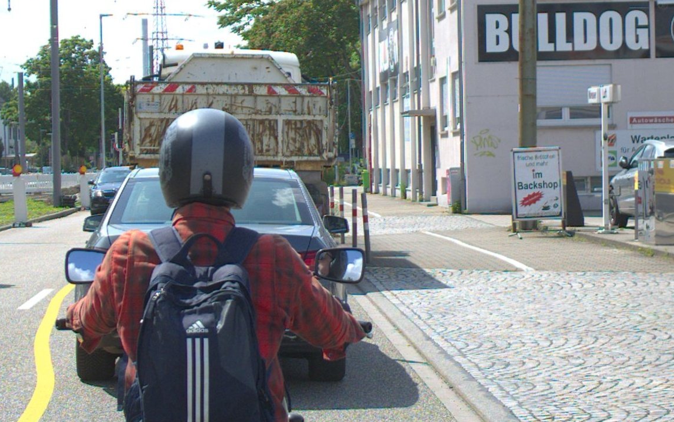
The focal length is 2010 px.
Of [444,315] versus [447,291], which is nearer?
[444,315]

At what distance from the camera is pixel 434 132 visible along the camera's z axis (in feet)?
209

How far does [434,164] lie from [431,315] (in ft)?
147

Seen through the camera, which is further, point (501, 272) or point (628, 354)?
point (501, 272)

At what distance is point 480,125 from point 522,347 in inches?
1345

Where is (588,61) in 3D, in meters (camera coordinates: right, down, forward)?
(6.21, -3.66, 49.78)

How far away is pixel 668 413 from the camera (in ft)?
38.9

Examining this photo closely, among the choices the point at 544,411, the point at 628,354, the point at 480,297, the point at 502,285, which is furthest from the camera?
the point at 502,285

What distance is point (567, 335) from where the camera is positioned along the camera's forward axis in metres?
16.8

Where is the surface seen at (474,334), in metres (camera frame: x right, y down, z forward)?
(1.17, 1.05, 17.15)

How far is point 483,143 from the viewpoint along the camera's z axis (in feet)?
163

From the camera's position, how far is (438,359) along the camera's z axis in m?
15.6

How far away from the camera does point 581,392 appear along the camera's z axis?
42.8 feet

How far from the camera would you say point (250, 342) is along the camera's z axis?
15.0ft

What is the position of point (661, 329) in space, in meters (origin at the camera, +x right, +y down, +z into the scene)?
(2.70, 0.98, 16.79)

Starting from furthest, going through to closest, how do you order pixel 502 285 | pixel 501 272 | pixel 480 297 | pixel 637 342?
pixel 501 272
pixel 502 285
pixel 480 297
pixel 637 342

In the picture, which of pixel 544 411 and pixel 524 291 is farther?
pixel 524 291

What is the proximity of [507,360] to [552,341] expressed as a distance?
56.2 inches

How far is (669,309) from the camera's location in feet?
60.7

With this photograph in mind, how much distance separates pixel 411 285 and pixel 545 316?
16.5ft

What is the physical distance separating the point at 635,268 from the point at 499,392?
39.8 feet

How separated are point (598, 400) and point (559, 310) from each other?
6941 millimetres

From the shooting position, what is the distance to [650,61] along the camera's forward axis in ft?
164
